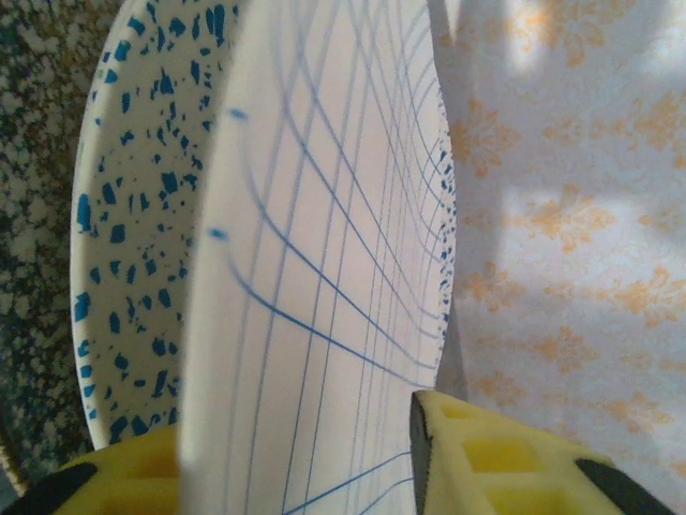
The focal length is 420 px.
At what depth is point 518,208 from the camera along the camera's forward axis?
0.331 m

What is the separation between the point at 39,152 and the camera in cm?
8.2

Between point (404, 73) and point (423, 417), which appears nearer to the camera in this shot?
point (423, 417)

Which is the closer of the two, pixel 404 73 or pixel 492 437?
pixel 492 437

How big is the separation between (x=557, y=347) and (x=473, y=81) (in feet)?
0.844

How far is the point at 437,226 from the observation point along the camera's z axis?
25.9 cm

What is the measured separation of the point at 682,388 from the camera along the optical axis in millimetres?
362

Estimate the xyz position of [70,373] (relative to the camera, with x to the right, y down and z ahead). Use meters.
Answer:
(-0.057, 0.025, 0.090)

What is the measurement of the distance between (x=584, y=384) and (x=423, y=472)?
408 millimetres

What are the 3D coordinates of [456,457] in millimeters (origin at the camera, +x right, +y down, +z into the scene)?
(18, 31, 65)

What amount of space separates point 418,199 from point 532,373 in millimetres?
293

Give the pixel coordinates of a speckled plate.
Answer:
(130, 215)

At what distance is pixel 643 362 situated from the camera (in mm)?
363

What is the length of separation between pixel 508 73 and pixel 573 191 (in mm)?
98

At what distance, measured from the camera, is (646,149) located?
0.270 meters

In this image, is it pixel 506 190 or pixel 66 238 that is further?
pixel 506 190

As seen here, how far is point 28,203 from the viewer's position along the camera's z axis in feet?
0.261

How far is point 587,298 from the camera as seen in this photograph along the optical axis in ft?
1.150
